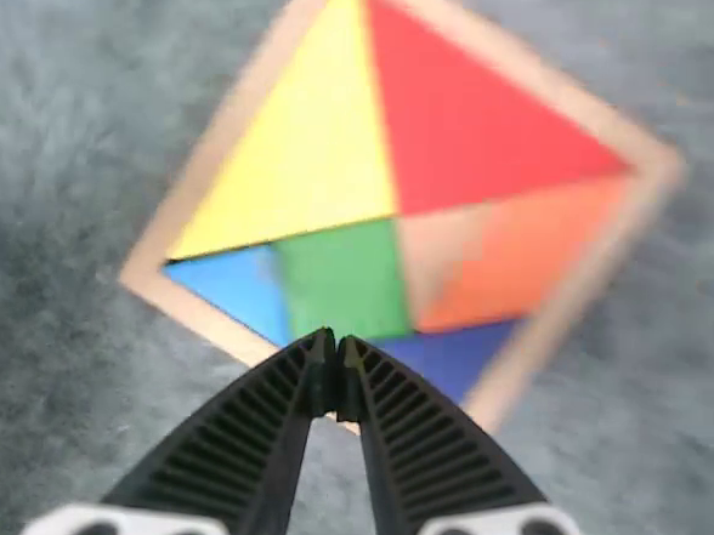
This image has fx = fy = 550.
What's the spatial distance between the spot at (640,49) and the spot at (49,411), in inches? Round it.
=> About 9 inches apart.
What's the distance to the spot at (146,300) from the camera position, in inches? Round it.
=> Looks like 7 inches.
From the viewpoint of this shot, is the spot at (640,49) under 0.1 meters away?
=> No
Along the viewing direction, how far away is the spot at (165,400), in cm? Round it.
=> Estimated at 19 centimeters.
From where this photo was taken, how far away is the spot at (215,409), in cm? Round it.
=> Estimated at 10 centimeters.
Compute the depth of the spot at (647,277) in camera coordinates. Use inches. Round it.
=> I'd say 7 inches.
